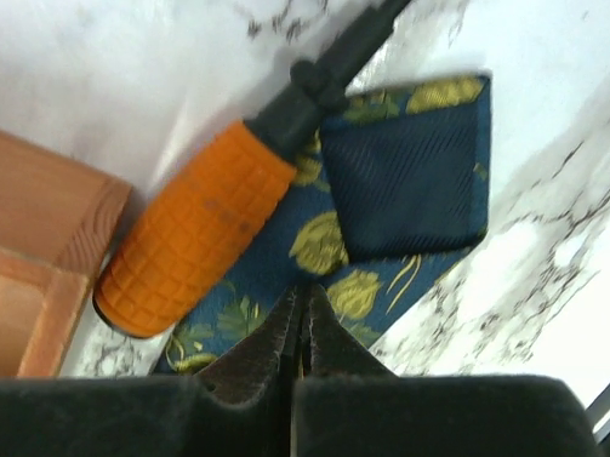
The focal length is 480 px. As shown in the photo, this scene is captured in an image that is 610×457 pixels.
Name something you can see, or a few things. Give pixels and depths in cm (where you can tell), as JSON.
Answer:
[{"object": "orange-handled screwdriver", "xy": [201, 230], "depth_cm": 11.8}, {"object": "tie", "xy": [329, 243]}]

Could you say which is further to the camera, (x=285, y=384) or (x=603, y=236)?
(x=603, y=236)

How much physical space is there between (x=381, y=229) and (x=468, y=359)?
0.082m

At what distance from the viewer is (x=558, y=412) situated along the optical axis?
1.22 inches

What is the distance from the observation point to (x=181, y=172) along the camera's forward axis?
12.2cm

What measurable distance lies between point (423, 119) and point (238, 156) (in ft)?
0.166

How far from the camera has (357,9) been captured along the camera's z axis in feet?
0.400

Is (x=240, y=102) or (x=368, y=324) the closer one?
(x=240, y=102)

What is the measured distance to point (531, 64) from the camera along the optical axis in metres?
0.135

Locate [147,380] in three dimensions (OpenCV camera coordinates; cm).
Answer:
(-1.1, 1.1, 3.4)

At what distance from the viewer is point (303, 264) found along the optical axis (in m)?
0.141

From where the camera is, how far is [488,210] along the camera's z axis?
0.142 meters

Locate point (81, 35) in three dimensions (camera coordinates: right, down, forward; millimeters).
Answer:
(-54, -47, 117)

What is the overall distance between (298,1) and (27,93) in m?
0.072

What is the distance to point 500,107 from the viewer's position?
13.9 centimetres

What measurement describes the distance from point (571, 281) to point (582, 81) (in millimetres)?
76

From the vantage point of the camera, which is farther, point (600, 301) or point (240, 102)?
point (600, 301)

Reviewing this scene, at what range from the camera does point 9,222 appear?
9.5 centimetres
